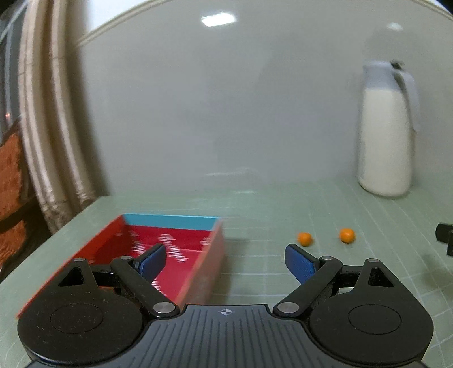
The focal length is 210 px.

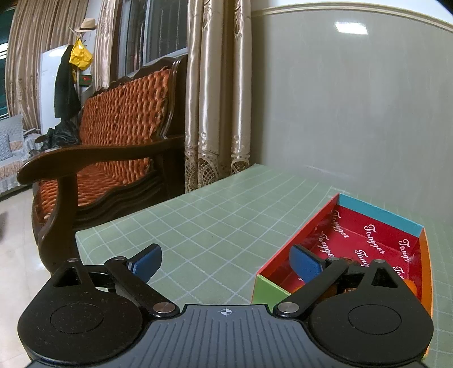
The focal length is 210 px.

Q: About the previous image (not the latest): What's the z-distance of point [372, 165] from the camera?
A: 33.5 centimeters
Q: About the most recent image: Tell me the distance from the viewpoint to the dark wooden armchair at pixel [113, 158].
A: 53.7 centimeters
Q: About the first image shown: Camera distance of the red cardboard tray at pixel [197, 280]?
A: 17.3 centimeters
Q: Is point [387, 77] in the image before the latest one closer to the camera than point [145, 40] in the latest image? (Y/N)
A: Y
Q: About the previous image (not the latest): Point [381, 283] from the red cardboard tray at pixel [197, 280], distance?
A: 14.3 centimeters
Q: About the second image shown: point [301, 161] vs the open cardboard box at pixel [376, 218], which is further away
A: point [301, 161]
